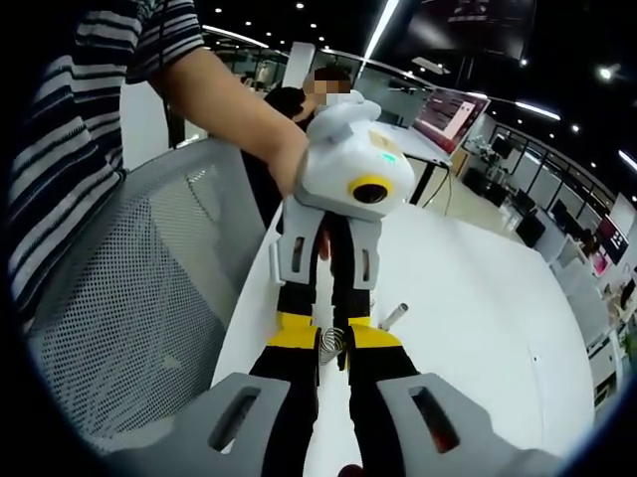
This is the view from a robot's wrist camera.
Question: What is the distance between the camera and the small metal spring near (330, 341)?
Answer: ~11.9 centimeters.

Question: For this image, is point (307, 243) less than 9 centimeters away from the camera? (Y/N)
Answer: N.

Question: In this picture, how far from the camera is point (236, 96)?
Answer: ~17.0 centimeters.

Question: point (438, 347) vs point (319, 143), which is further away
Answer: Point (438, 347).

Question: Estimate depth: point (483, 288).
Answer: ~36.7 centimeters.

